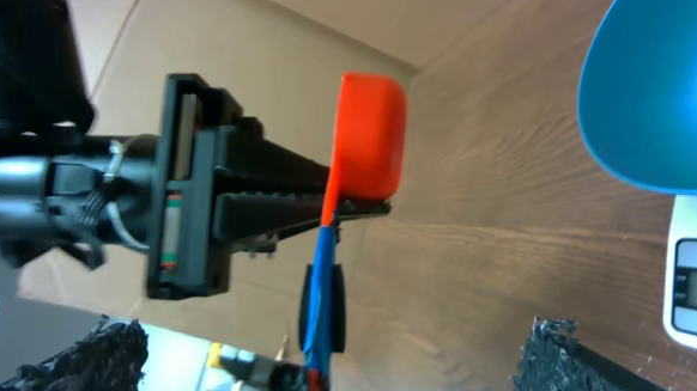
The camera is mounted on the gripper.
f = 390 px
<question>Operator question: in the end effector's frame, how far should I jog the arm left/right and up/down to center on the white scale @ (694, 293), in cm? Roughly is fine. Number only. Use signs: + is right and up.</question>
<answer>(21, -7)</answer>
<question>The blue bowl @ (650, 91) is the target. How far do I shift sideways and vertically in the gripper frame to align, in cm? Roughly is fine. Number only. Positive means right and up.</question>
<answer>(19, 3)</answer>
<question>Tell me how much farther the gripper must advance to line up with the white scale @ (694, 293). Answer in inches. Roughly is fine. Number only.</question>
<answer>4</answer>
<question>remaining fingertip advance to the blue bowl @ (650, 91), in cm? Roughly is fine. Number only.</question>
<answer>18</answer>
